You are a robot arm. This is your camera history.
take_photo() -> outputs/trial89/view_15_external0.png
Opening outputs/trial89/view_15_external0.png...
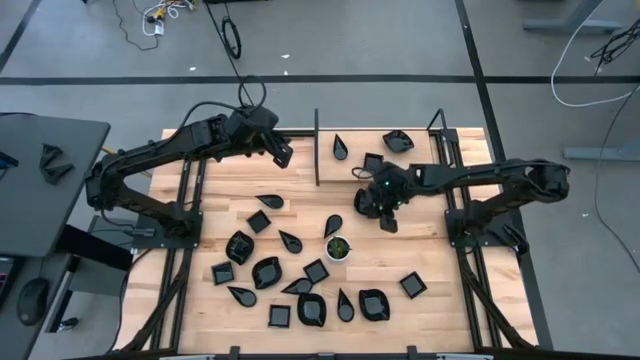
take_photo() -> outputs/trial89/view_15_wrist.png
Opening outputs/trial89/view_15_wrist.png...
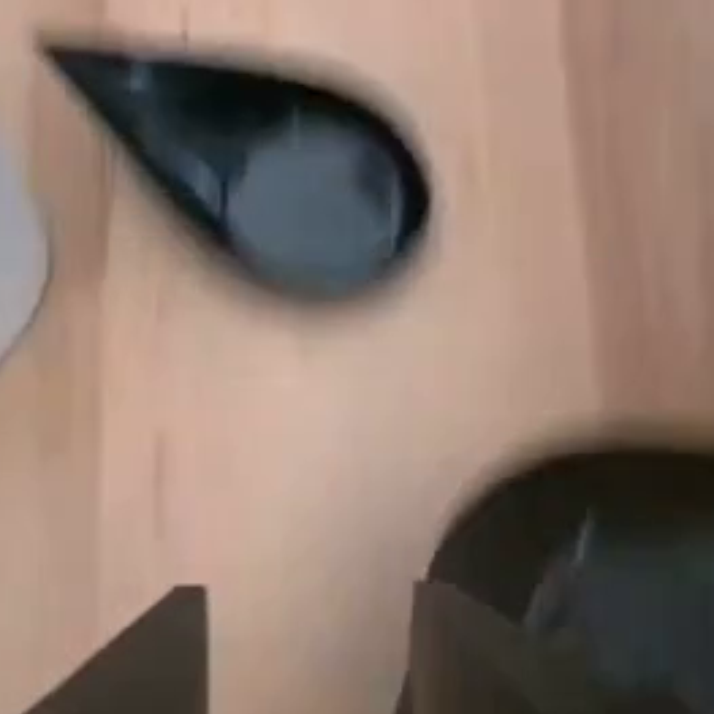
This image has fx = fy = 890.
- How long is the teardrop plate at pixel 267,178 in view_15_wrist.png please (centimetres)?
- 7.5 cm
